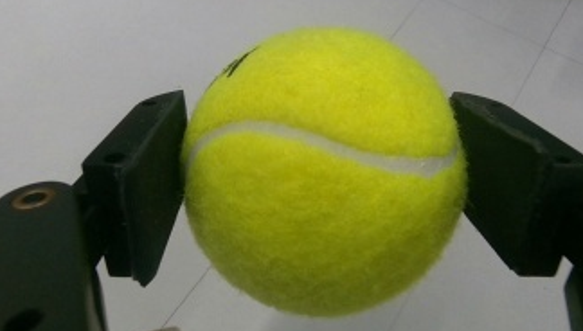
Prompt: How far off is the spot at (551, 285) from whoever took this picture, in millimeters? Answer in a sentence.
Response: Seen from the camera, the spot at (551, 285) lies at a depth of 205 millimeters.

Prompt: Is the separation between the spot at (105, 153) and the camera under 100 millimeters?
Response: yes

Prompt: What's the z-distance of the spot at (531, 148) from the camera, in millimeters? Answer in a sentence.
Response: The camera sees the spot at (531, 148) at a depth of 79 millimeters.

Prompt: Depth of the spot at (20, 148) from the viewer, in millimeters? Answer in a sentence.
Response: The estimated depth of the spot at (20, 148) from the camera is 236 millimeters.

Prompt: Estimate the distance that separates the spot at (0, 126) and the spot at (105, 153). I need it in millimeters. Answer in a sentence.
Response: The distance of the spot at (0, 126) from the spot at (105, 153) is about 222 millimeters.

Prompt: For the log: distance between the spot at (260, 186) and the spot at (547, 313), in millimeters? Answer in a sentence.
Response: From the spot at (260, 186) to the spot at (547, 313) it is 196 millimeters.

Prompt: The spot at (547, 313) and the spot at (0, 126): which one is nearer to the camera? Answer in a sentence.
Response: Comparing the spot at (547, 313) with the spot at (0, 126), the nearer to the camera is the spot at (547, 313).

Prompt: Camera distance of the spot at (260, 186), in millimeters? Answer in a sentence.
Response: The scene depth at the spot at (260, 186) is 79 millimeters.

